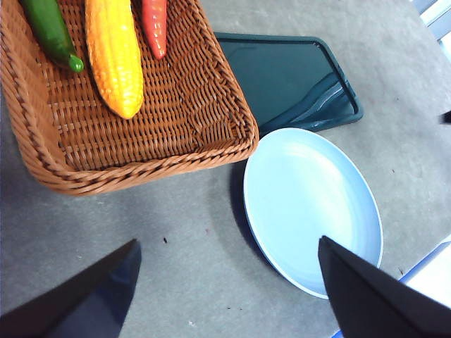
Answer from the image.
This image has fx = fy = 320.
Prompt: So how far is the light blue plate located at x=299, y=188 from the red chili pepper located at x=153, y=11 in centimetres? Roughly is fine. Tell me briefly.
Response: Best guess: 26 centimetres.

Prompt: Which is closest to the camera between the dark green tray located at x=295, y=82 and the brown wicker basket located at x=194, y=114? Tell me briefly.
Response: The brown wicker basket is nearer the lens.

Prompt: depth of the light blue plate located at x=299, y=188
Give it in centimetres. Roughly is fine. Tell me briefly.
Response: It's roughly 40 centimetres from the lens.

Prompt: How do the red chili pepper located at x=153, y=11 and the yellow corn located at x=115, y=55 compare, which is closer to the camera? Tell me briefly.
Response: The yellow corn sits closer.

